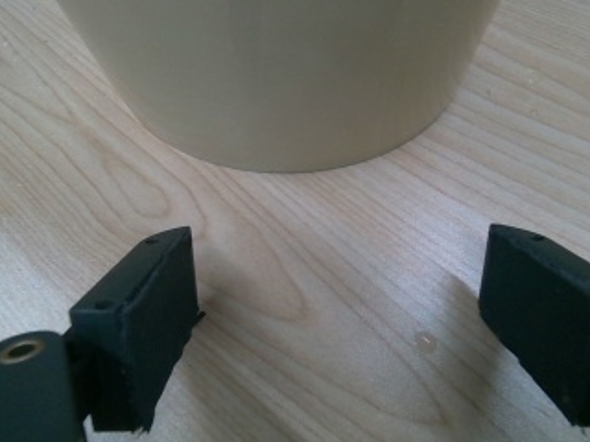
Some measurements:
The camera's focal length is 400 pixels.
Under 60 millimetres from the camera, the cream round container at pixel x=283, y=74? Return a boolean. False
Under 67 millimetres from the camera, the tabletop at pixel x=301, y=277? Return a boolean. False
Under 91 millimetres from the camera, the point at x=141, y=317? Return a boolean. True
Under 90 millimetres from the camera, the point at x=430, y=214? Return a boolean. False
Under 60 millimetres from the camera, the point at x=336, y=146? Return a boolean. False
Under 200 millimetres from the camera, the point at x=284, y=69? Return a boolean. True
